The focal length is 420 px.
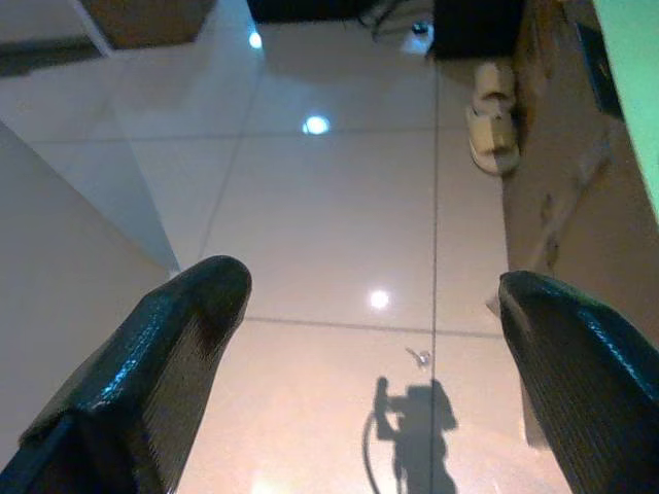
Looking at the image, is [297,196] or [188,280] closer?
[188,280]

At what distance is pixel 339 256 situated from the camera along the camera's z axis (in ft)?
2.92

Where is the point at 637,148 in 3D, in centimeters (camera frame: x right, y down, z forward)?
(20.0, -6.6, 27.2)

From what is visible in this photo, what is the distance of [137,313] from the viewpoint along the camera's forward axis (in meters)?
0.07

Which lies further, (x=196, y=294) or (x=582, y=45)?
(x=582, y=45)

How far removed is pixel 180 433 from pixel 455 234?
2.805 ft

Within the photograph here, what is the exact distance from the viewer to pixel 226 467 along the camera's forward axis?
0.73 meters

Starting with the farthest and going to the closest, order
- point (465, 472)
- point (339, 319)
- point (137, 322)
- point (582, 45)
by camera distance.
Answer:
point (339, 319) > point (465, 472) > point (582, 45) > point (137, 322)

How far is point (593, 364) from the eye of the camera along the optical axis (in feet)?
0.22

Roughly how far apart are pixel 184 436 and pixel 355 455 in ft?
2.36

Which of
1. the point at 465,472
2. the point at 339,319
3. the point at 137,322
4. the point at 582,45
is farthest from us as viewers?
the point at 339,319

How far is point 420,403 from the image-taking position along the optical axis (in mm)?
738

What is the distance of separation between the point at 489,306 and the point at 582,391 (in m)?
0.78

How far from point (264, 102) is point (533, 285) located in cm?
115.5

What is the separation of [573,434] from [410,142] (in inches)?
38.68

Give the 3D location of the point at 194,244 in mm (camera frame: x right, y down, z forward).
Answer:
(-320, -10, 958)

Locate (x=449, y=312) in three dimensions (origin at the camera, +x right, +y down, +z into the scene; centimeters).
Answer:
(22.4, 12.3, 80.6)

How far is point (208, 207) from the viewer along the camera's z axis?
1002mm

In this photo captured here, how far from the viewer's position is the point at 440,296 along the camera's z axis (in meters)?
0.82

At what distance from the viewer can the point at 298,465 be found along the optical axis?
71.7 centimetres

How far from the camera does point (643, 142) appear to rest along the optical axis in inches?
10.74

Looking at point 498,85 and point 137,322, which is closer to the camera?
point 137,322
